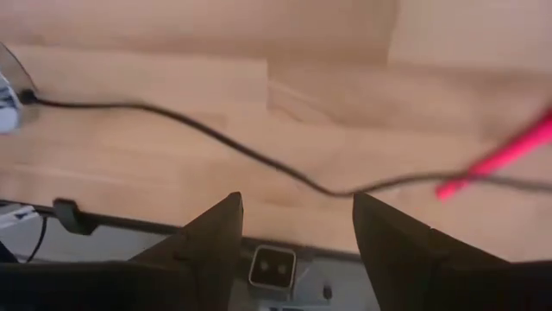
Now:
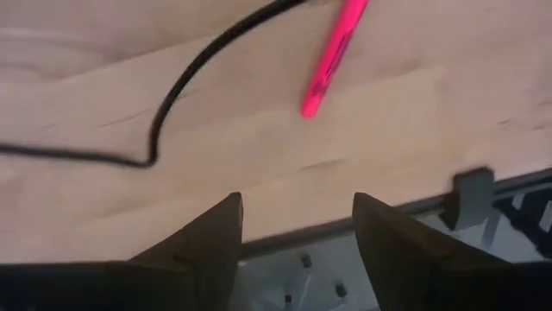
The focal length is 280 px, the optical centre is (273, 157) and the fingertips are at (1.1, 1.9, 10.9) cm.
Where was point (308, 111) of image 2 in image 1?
[443, 197]
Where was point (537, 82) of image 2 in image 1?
out of view
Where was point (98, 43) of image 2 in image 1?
[334, 112]
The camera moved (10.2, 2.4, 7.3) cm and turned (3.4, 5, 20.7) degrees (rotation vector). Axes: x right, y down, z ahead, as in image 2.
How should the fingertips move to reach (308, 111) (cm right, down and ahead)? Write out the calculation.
Same point in image 1: (443, 197)
Lens distortion: small
With the camera's turn undone = (443, 197) rotated by (-3.4, -5, -20.7) degrees = (418, 155)
Shift in x = 418 − 308 = 110 px
Pixels from centre = 418 − 273 = 145 px
Depth = (focal length × move right − pixels from centre × move ahead) ÷ shift = (280 × 10.2 − 145 × 7.3) ÷ 110 = (2856 − 1058.5) ÷ 110 = 1797.5 ÷ 110 = 16.3 cm
Right of the camera = (x − centre x) × depth ÷ focal length = (308 − 273) × 16.3 ÷ 280 = 2.0 cm
Down from the camera = (y − centre y) × depth ÷ focal length = (111 − 157) × 16.3 ÷ 280 = -2.7 cm
Offset = (right, down, depth) − fingertips = (2.0, -2.7, 16.3) − (1.1, 1.9, 10.9) = (0.9, -4.6, 5.4) cm
Between the fingers? no
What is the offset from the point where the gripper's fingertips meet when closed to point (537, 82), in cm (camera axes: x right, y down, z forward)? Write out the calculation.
Same point in image 1: out of view, so can't triangulate
Estimated depth ≈ 16.9 cm
Right of the camera ≈ 16.2 cm
Down from the camera ≈ -4.6 cm
Offset = (right, down, depth) − fingertips = (16.2, -4.6, 16.9) − (1.1, 1.9, 10.9) = (15.1, -6.5, 6.0) cm
Between the fingers? no
